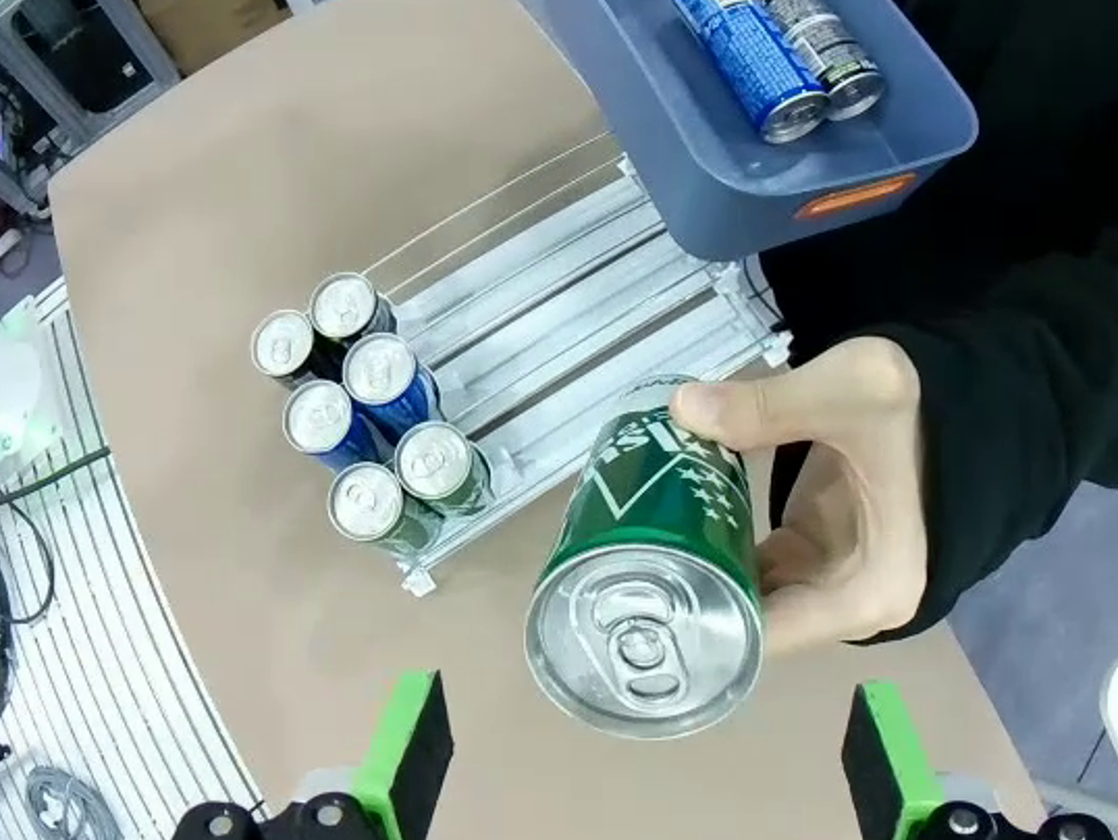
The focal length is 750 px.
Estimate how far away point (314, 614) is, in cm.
59.4
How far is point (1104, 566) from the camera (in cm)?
157.9
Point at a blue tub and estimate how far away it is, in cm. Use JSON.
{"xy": [734, 196], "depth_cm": 35.4}
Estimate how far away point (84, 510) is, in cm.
72.7
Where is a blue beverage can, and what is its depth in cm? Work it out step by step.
Pixel: (389, 383)
Endpoints: (361, 407), (420, 364)
Span in pixels = √((420 - 361)² + (407 - 364)²) = 73 px
Physical span ≈ 4.9 cm
Depth = focal length · physical span / span in pixels = 750 · 4.9 / 73 = 50.3 cm
